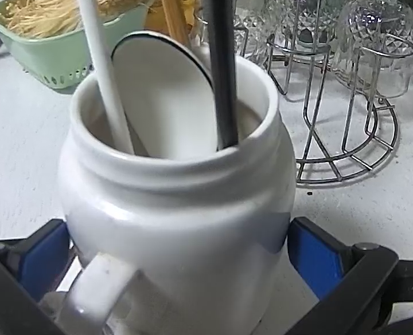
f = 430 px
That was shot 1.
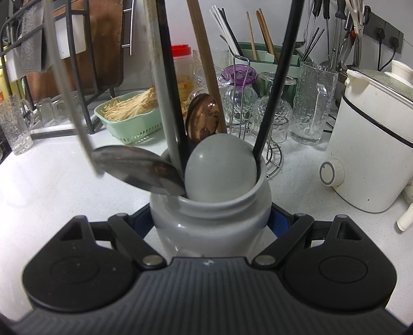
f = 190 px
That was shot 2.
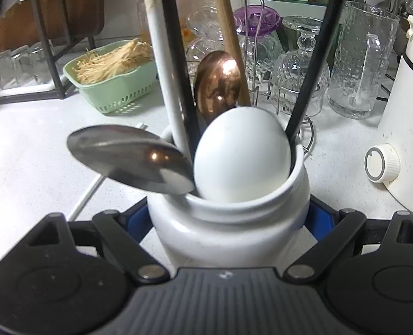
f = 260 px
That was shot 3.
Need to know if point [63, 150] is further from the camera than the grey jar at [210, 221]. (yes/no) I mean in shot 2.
yes
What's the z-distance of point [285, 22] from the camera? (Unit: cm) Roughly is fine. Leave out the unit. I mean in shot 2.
34
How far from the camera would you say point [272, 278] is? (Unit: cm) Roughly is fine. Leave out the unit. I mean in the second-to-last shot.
5
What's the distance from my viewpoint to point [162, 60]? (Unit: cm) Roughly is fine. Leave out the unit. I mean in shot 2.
7
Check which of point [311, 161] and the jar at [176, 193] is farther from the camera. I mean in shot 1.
point [311, 161]
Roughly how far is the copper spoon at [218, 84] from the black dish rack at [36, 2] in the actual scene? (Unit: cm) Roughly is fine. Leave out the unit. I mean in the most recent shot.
37
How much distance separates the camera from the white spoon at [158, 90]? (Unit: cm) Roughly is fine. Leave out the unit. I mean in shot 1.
13
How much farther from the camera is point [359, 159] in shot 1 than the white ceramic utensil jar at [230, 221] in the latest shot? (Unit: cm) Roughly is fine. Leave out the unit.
20
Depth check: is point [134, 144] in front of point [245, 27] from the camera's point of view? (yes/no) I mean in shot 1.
yes
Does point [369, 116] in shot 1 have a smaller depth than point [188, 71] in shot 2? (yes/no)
yes
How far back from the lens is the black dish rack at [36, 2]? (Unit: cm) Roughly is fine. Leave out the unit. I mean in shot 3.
25
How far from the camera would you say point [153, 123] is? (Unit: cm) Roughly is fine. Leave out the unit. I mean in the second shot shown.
31
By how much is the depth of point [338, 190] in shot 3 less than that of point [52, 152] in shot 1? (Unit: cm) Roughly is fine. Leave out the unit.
8
